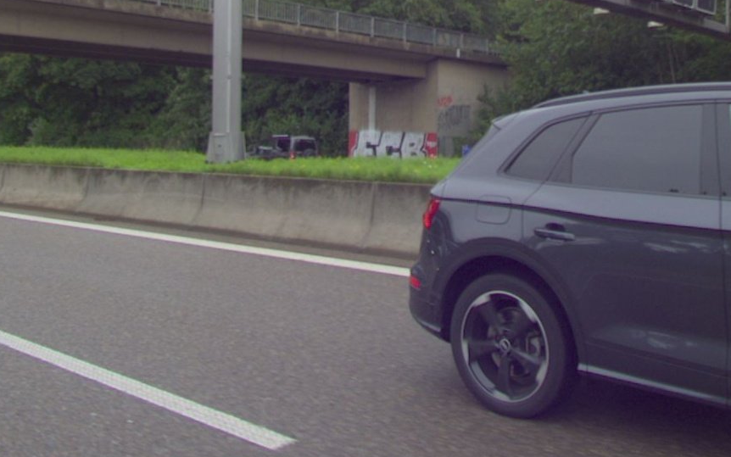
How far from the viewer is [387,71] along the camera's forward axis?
4365 cm

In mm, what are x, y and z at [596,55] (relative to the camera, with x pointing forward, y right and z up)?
(40808, 11515, 8311)

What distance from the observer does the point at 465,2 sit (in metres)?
58.7

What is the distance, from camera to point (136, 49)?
110ft

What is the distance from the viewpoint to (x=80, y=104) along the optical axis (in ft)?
254

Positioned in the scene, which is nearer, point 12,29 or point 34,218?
point 34,218

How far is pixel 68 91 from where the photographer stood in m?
78.0

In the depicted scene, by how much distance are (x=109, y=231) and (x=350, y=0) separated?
4240 cm

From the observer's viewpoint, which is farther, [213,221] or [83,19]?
[83,19]

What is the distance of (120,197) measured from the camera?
14053 mm

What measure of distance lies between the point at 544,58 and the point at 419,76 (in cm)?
725

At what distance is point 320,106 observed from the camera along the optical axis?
547cm

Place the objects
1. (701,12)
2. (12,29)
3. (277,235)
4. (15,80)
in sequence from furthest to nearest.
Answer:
(15,80)
(12,29)
(701,12)
(277,235)

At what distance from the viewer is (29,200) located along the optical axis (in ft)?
53.4

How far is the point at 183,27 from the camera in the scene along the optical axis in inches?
1354

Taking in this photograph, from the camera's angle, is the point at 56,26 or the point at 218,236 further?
the point at 56,26

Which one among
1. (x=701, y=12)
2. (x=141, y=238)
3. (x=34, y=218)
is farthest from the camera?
(x=701, y=12)

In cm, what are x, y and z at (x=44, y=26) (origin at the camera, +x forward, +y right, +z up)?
(3098, -1170, 718)

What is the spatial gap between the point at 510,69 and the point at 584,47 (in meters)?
5.26

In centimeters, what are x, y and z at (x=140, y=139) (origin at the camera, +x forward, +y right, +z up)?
(7344, -1924, 750)

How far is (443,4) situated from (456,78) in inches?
505

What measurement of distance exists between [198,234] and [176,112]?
56.5 m

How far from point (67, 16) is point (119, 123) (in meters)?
46.0
